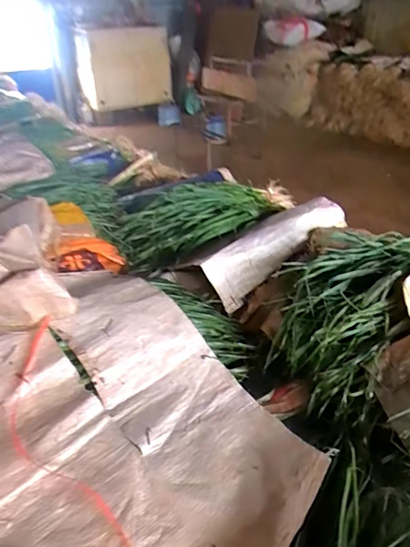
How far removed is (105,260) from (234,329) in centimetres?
44.7

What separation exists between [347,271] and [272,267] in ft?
0.651

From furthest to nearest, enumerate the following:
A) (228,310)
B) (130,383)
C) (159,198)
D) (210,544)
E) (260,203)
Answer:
(260,203) > (159,198) > (228,310) > (130,383) > (210,544)

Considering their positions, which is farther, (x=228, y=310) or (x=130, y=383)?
(x=228, y=310)

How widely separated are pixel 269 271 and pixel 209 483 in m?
0.549

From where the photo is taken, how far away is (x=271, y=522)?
63.5cm

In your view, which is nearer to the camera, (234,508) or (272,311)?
(234,508)

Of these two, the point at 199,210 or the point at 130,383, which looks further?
the point at 199,210

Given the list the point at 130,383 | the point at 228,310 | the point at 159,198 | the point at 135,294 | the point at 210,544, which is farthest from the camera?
the point at 159,198

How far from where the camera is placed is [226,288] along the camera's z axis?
1069mm

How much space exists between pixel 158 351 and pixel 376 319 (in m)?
0.462

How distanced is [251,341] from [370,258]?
354mm

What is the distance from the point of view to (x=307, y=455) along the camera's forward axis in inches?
28.24

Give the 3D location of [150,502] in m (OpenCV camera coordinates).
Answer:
(-0.086, 0.364, 0.644)

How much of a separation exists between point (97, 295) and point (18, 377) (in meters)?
0.241

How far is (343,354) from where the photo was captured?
839mm

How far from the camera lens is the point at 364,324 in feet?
2.742

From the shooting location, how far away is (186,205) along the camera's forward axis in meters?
1.236

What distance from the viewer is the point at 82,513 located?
2.086 feet

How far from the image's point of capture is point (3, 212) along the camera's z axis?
42.54 inches

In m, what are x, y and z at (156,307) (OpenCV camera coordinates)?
(-0.112, 0.078, 0.923)

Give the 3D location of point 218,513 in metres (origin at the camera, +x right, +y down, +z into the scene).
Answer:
(0.021, 0.378, 0.637)

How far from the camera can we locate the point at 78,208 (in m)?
1.226
